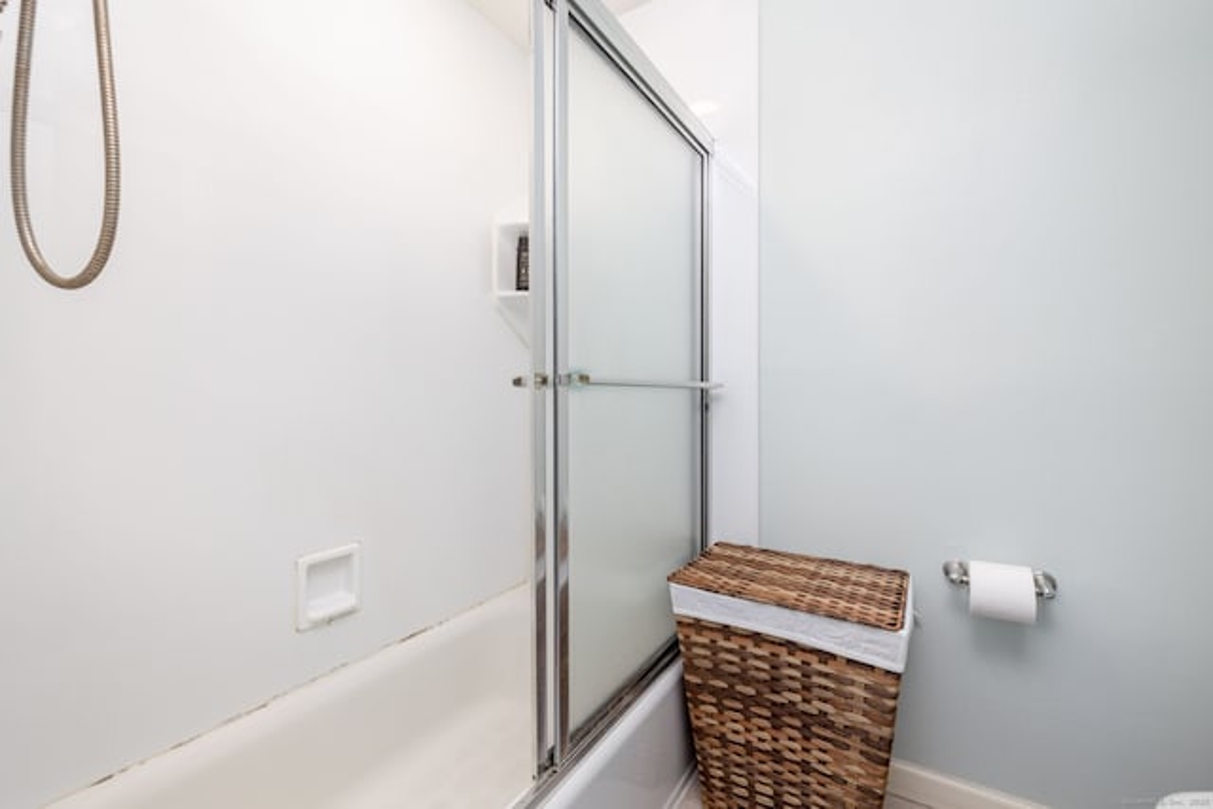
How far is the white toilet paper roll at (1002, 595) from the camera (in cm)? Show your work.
Edges: (967, 594), (1037, 594)
Actual span ≈ 14.9 cm
Span in the image = 1037 − 967 = 70 px
Focal length ≈ 560 px
Depth = focal length × actual span ÷ span in the image = 560 × 14.9 ÷ 70 = 119.2 cm
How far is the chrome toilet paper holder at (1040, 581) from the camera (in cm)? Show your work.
Edges: (942, 568), (1058, 586)
Actual span ≈ 26.2 cm
Span in the image = √((1058 − 942)² + (586 − 568)²) = 117 px
Depth = focal length × actual span ÷ span in the image = 560 × 26.2 ÷ 117 = 125.4 cm
